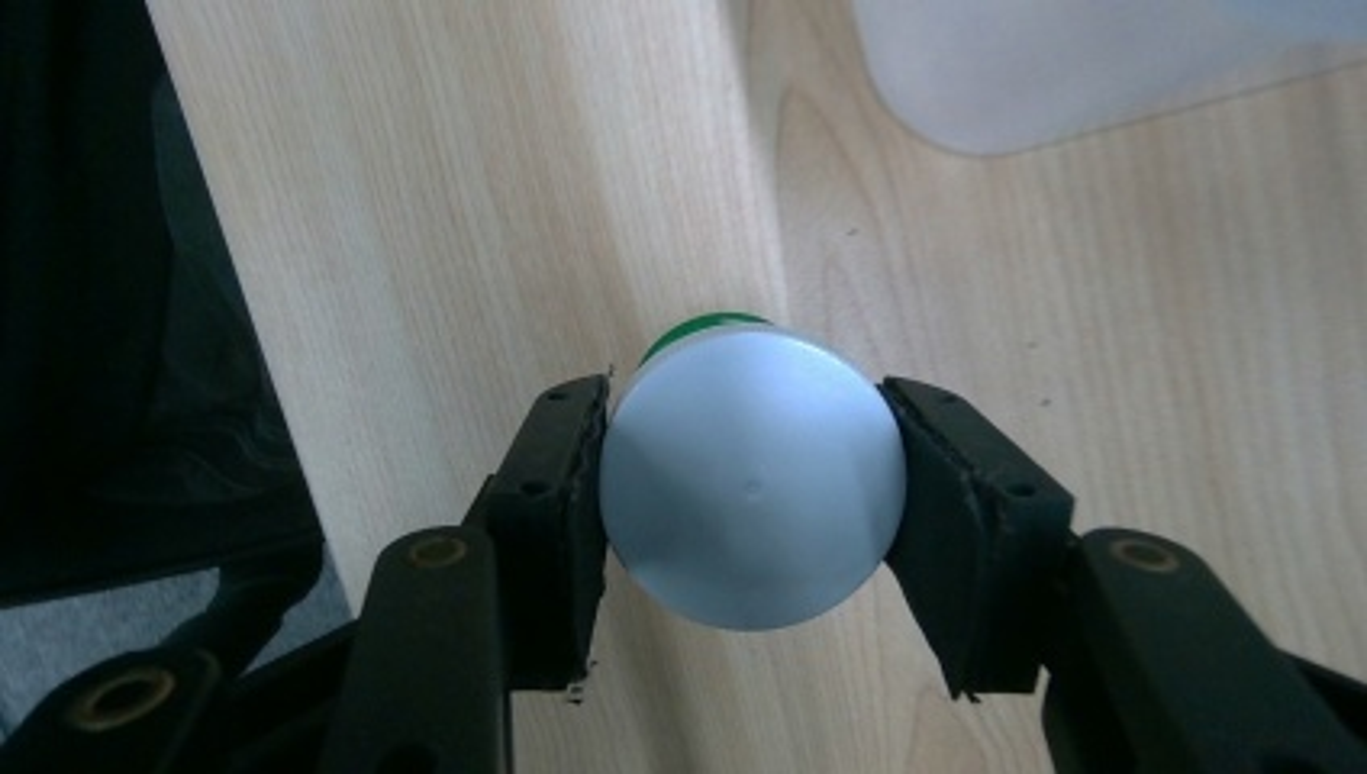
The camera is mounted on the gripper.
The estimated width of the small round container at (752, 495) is 3.7 centimeters.
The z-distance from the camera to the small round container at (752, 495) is 8.4 centimeters.
